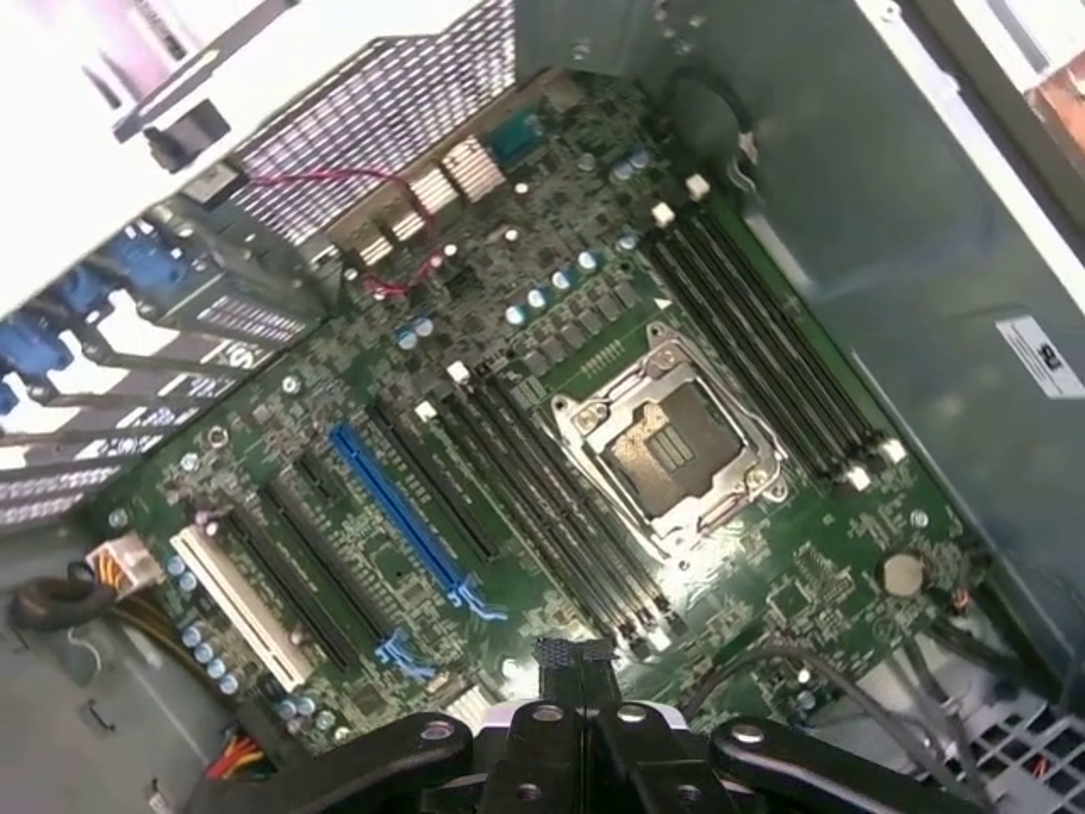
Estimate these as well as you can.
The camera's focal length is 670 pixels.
- Could you estimate how far the processor socket is from the camera in centimetres? Format: JSON
- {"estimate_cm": 31.5}
- Quick check: width of the processor socket in centimetres? Format: JSON
- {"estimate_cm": 7.6}
- Estimate, in the real 3D scene, the distance from the motherboard at (567, 416) to the processor socket at (665, 440). Answer in centimetres. Format: JSON
- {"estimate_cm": 4.8}
- Where along the depth axis is the motherboard, counting from the camera in centimetres? Format: JSON
- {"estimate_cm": 31.3}
